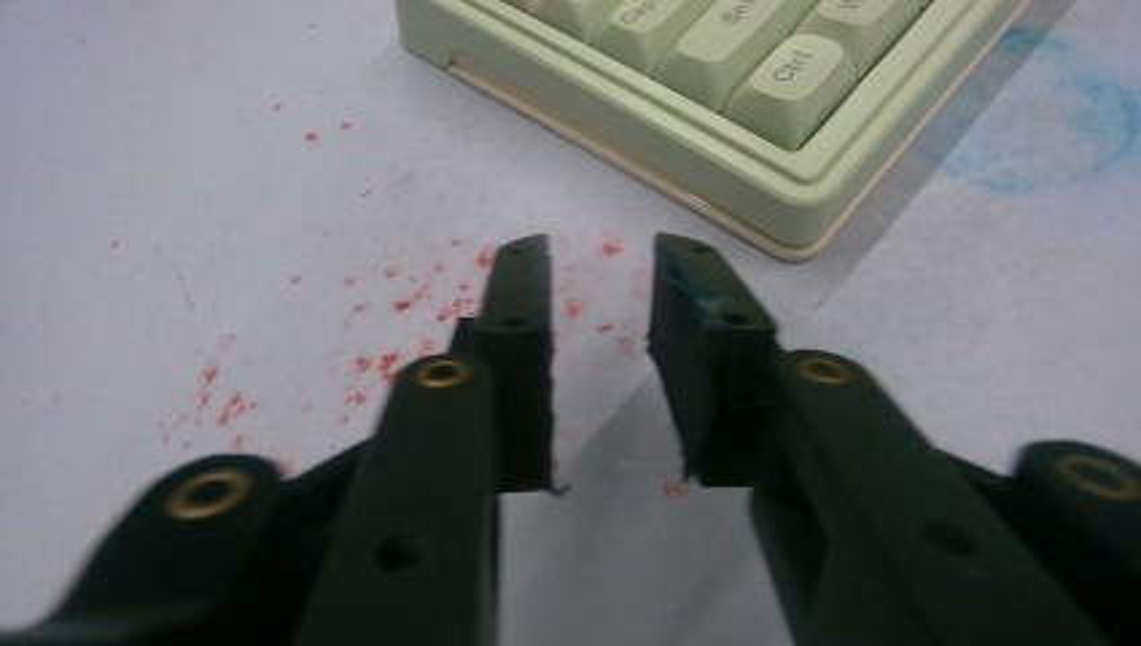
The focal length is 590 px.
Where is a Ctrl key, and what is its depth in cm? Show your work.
Position in the image: (803, 82)
Edge pixels: (757, 132), (835, 44)
Apparent span = √((835 − 757)² + (132 − 44)²) = 118 px
Physical span ≈ 2.3 cm
Distance = focal length × physical span ÷ apparent span = 590 × 2.3 ÷ 118 = 11.5 cm
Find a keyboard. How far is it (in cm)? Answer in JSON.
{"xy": [754, 100], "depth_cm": 11.7}
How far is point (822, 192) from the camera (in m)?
0.11
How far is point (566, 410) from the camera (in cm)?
12.7
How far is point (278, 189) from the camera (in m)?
0.18
